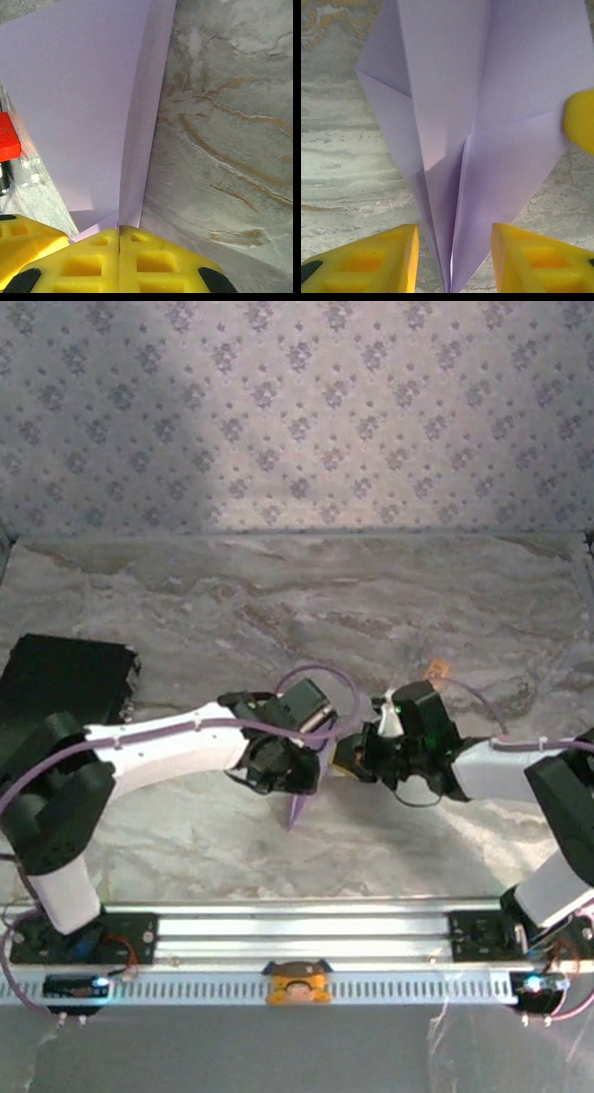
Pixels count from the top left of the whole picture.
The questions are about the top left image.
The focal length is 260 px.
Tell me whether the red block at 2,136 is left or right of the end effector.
left

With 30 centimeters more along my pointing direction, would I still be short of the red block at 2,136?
no

